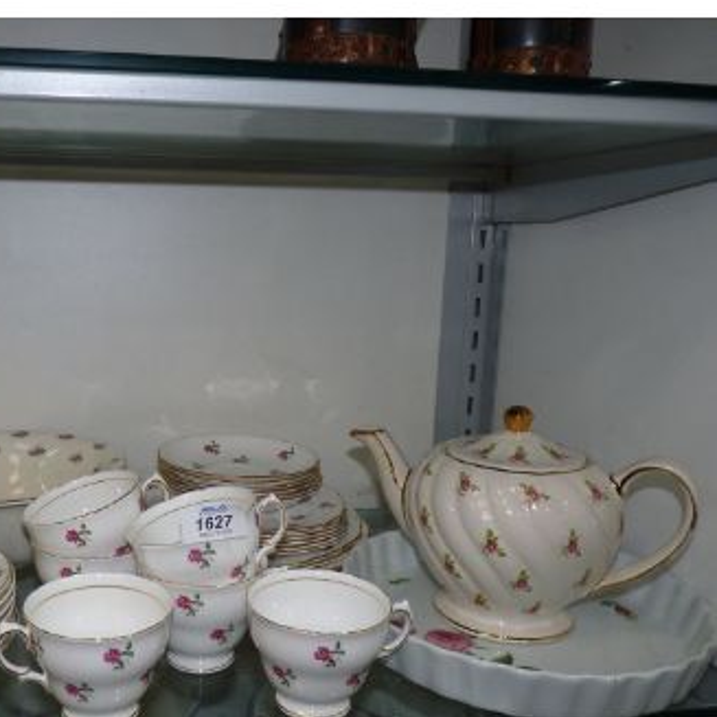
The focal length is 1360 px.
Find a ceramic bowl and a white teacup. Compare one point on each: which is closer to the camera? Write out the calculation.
Ceramic bowl: at (3, 476), depth ≈ 106.4 cm
White teacup: at (93, 645), depth ≈ 79.9 cm
Comparison: 79.9 < 106.4
Closer to the camera: white teacup
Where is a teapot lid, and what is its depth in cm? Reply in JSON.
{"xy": [518, 448], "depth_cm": 89.2}
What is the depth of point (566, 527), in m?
0.85
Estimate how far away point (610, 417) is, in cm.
100.0
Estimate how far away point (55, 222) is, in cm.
106.8
